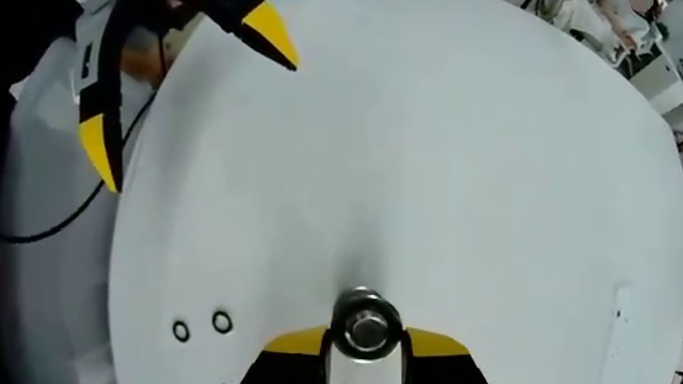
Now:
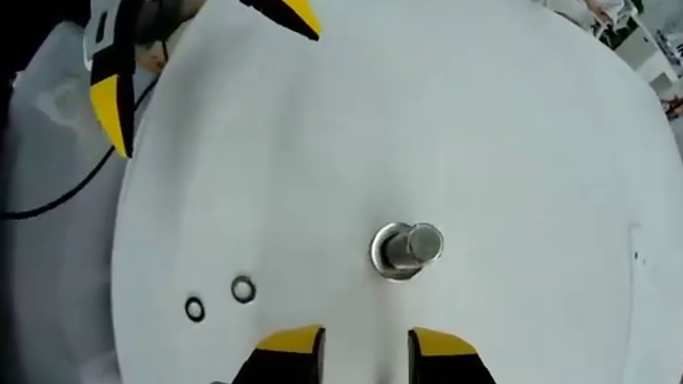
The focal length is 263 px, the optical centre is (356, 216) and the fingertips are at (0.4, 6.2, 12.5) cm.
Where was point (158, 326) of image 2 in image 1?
[150, 340]
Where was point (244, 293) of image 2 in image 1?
[223, 325]
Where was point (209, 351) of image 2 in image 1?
[193, 368]
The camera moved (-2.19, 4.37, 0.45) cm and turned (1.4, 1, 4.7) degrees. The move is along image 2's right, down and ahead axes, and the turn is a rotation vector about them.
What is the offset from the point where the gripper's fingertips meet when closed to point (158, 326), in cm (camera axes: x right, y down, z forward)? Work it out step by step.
Same point in image 1: (150, 340)
Lens distortion: too large to triangulate
Depth ≈ 15.0 cm
Right of the camera ≈ -15.7 cm
Down from the camera ≈ 8.8 cm
From the fingertips = (right, down, depth) - fingertips = (-15.7, 8.8, 15.0) - (0.4, 6.2, 12.5) = (-16.1, 2.6, 2.5) cm
Would the fingertips close on that exact spot? no
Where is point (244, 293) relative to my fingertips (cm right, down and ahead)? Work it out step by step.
Same point in image 1: (223, 325)
Lens distortion: too large to triangulate
Depth ≈ 16.1 cm
Right of the camera ≈ -7.7 cm
Down from the camera ≈ 5.3 cm
From the fingertips = (right, down, depth) - fingertips = (-7.7, 5.3, 16.1) - (0.4, 6.2, 12.5) = (-8.1, -0.9, 3.6) cm
Would the fingertips close on that exact spot? no
